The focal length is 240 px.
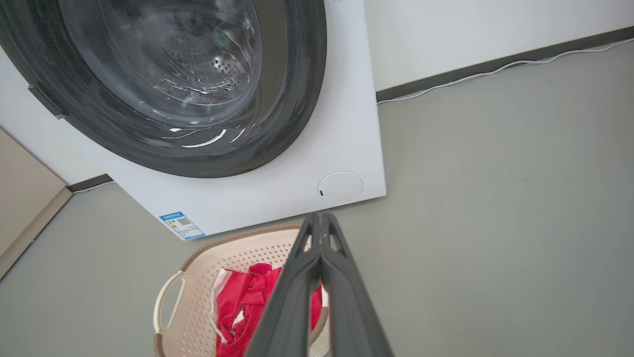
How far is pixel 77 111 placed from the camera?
374mm

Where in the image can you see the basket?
[237,250]

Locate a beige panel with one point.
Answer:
[25,198]

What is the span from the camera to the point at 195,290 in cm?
43.0
